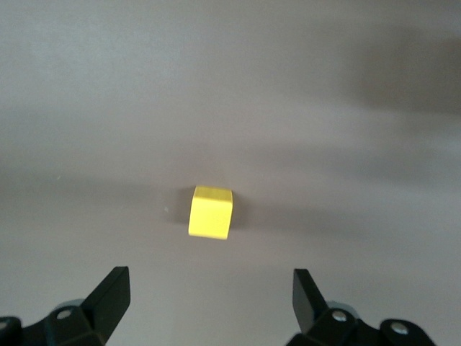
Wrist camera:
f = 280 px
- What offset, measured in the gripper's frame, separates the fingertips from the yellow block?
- 0.012 metres to the left, 0.006 metres up, 0.174 metres forward
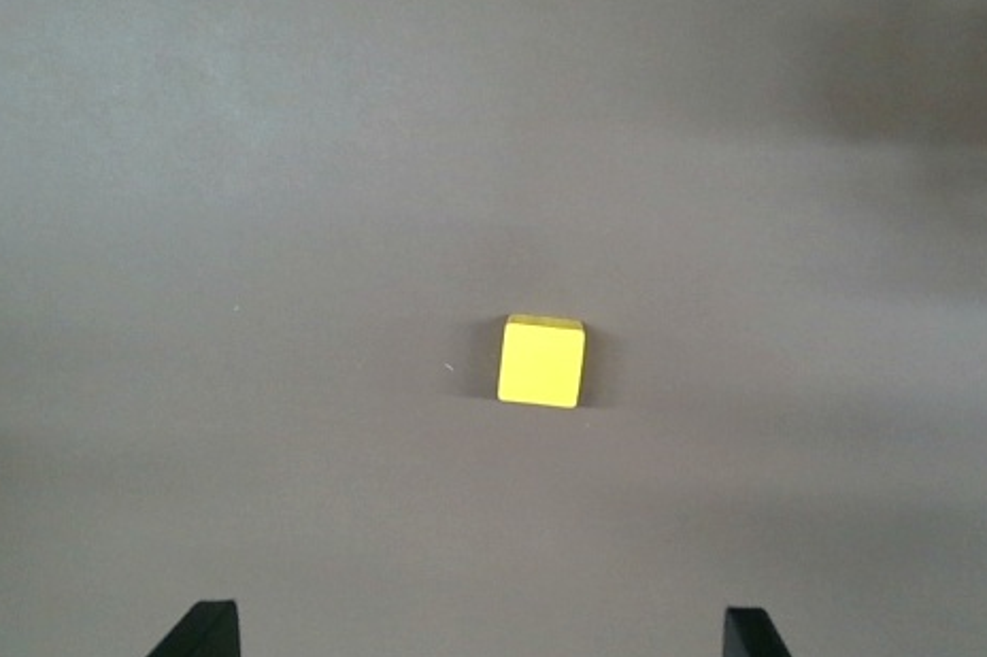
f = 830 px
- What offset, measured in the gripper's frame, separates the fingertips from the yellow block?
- 0.015 metres to the right, 0.008 metres up, 0.345 metres forward
